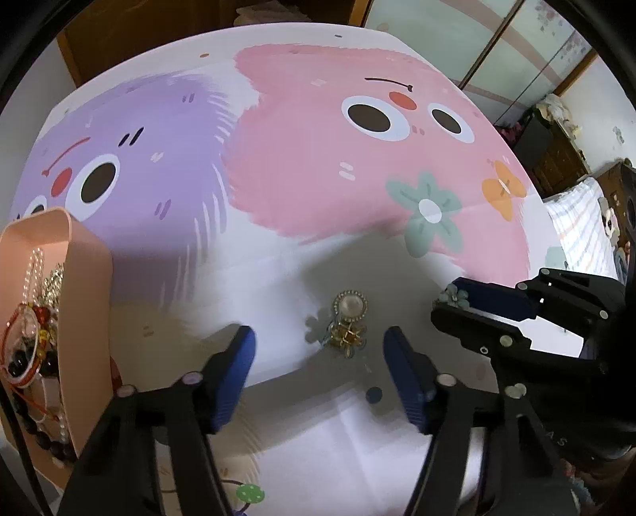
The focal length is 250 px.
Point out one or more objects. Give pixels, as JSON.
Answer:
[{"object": "dark wooden cabinet", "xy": [557, 157]}]

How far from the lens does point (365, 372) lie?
129 millimetres

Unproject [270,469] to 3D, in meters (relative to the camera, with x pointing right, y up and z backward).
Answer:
(-0.026, -0.115, -0.104)

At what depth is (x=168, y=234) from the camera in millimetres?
131

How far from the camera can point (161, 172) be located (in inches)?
5.59

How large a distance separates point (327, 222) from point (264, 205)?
40 mm

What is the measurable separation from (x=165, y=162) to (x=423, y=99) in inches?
11.23

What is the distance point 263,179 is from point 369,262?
0.087 m

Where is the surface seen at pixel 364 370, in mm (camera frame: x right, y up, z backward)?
(27, -57, -129)

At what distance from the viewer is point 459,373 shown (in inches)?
5.40

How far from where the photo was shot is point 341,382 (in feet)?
0.411

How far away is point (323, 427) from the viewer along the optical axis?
0.382 ft

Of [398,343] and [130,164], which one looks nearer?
[398,343]

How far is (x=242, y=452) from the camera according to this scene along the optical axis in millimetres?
104

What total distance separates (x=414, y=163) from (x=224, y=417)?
21.4cm

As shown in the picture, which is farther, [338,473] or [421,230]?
[421,230]

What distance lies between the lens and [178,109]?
16.1cm
